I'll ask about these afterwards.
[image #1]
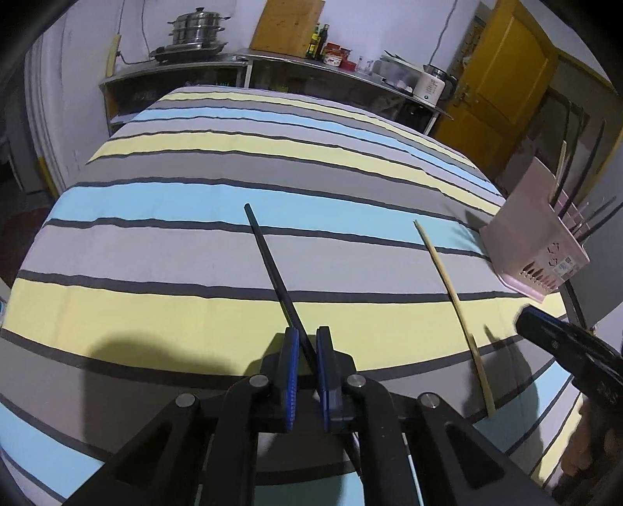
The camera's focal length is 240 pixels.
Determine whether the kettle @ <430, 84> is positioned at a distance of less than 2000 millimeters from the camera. yes
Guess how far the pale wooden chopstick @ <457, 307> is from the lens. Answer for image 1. approx. 170 millimeters
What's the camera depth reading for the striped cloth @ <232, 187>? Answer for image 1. approx. 184 millimeters
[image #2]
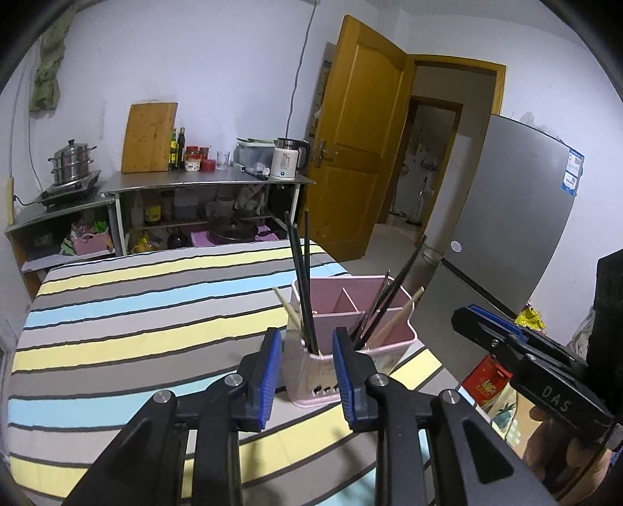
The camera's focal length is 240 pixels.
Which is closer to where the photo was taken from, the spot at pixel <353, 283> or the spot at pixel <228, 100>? the spot at pixel <353, 283>
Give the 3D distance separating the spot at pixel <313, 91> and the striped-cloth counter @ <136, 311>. approx. 1816 millimeters
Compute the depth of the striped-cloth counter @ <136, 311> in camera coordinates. approx. 334 millimeters
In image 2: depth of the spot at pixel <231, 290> approx. 443 millimeters
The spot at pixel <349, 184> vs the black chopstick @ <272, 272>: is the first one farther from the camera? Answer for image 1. yes
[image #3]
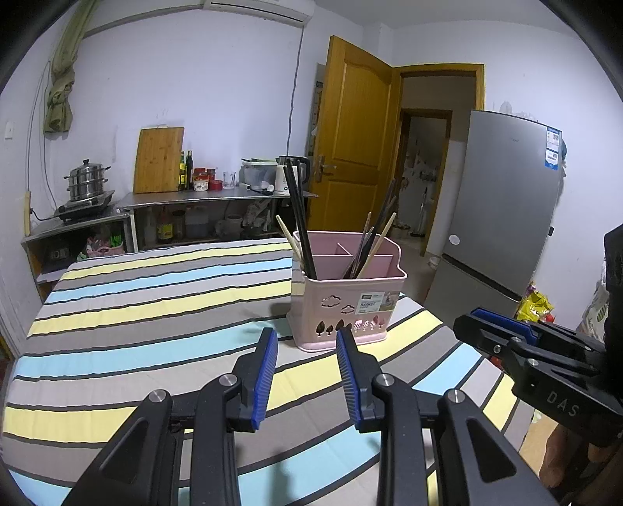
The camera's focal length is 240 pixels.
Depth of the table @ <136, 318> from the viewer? approx. 307 millimeters
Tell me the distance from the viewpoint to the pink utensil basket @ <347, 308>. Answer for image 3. approx. 303 millimeters
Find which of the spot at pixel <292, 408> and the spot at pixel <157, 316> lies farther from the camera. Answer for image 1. the spot at pixel <157, 316>
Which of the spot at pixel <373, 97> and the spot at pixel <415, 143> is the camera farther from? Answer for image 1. the spot at pixel <373, 97>
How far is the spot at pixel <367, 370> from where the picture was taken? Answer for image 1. approx. 128 millimeters
